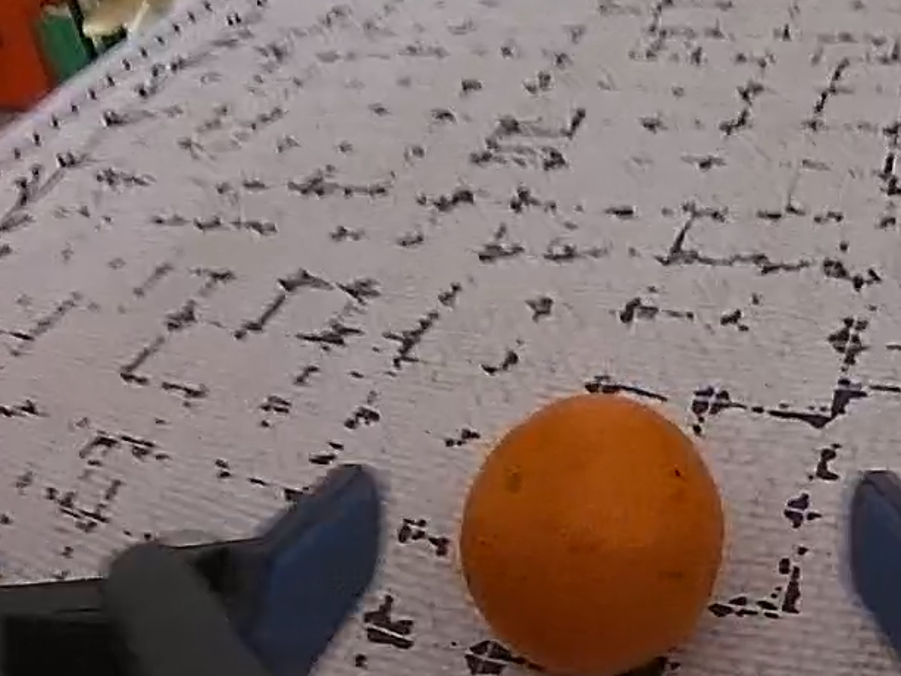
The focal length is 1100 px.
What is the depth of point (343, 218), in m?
0.28
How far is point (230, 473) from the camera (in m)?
0.20
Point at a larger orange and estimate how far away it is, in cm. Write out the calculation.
Pixel: (591, 543)
Edge pixels: (527, 419), (658, 655)
Span in the image = √((658 - 527)² + (655 - 419)²) = 270 px
True span ≈ 4.0 cm
Distance = focal length · true span / span in the image = 1100 · 4.0 / 270 = 16.3 cm
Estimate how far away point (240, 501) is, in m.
0.20
